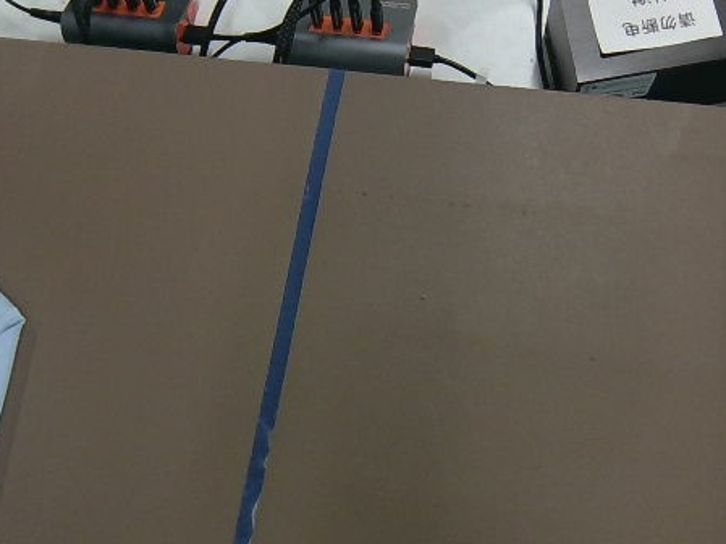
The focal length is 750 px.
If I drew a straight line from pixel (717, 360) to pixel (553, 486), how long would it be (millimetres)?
roughly 114 millimetres
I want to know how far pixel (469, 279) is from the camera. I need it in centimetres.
roughly 42.7 centimetres
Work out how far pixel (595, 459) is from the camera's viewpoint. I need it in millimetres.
roughly 393 millimetres
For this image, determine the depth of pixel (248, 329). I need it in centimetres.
roughly 43.6 centimetres
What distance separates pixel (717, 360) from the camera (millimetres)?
roughly 398 millimetres
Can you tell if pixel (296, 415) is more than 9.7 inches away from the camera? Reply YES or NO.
YES
